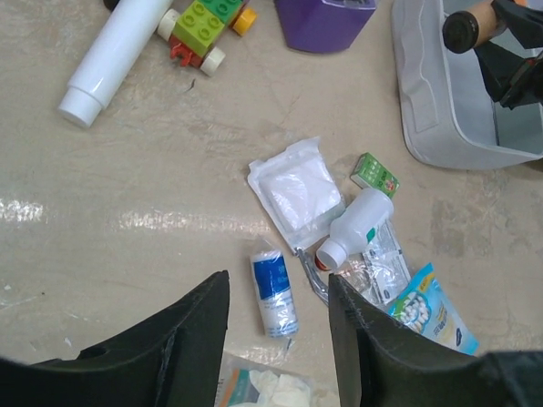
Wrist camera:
- estimated depth of the blue packet at (424,309): 44 centimeters
- the green packet at (369,173) lateral displacement from the gripper axis: 10 centimeters right
- fingertip-to-white gauze packet at (294,187) distance: 22 centimeters
- the blue packet at (424,309) lateral position vs fingertips: 17 centimeters right
- the green packet at (369,173) forward offset from the fingertips along the tool axis: 24 centimeters
